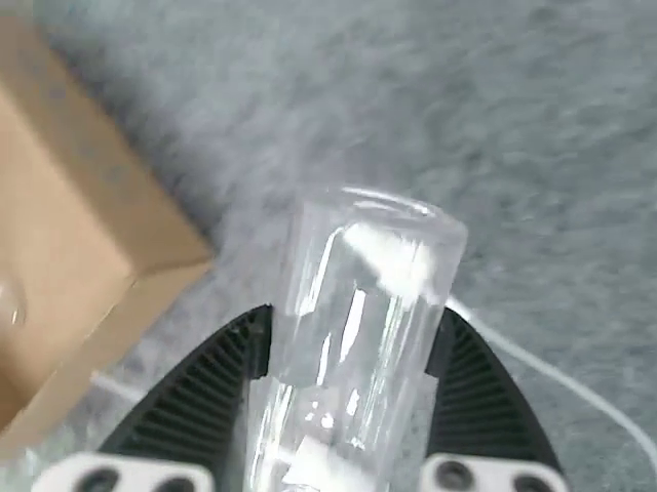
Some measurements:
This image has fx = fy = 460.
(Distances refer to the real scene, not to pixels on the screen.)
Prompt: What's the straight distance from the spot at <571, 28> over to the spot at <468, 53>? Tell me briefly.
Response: Close to 3.6 cm.

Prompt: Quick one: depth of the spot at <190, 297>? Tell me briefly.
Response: Approximately 22.0 cm.

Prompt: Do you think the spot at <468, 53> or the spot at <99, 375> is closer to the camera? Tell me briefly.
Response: Going with the spot at <468, 53>.

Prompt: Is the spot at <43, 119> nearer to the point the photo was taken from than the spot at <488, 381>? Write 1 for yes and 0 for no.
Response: 0

